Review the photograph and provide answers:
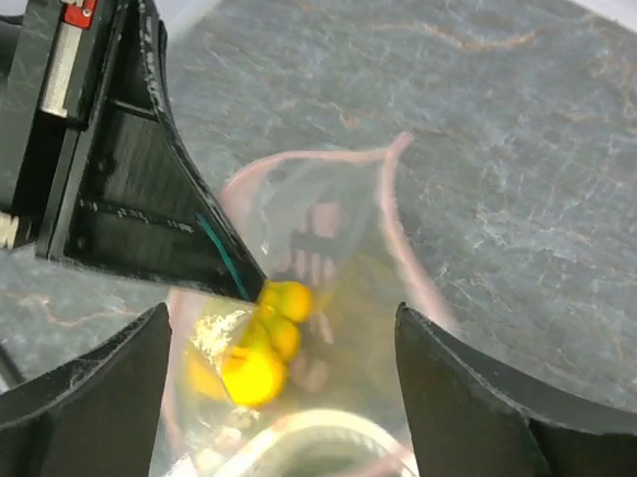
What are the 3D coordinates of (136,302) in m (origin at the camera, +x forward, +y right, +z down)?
(0.507, -0.191, 0.067)

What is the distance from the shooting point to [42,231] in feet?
0.56

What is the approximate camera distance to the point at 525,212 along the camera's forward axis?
1.593ft

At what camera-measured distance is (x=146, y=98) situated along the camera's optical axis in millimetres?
180

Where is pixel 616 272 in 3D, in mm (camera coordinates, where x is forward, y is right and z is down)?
(454, 265, 30)

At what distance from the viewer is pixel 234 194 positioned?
0.53m

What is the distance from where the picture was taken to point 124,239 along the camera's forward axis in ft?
0.62

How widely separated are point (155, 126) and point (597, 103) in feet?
1.59

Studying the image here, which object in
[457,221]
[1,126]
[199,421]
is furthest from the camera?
[457,221]

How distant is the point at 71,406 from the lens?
0.255ft

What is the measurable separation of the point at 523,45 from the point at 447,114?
119mm

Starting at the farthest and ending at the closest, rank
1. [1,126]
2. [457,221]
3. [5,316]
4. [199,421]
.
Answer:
[5,316] → [457,221] → [199,421] → [1,126]

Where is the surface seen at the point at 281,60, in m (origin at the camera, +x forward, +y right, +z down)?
(0.595, -0.045, -0.213)

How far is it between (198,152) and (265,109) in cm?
9.2

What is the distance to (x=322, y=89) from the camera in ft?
1.87

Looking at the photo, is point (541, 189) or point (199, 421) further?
point (541, 189)

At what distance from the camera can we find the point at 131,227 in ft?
0.62

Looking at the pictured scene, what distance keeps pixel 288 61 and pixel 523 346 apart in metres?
0.40

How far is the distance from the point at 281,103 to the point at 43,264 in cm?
32.6

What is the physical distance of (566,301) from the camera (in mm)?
451

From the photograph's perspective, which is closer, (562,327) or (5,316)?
(562,327)

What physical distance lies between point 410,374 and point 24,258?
0.55 meters
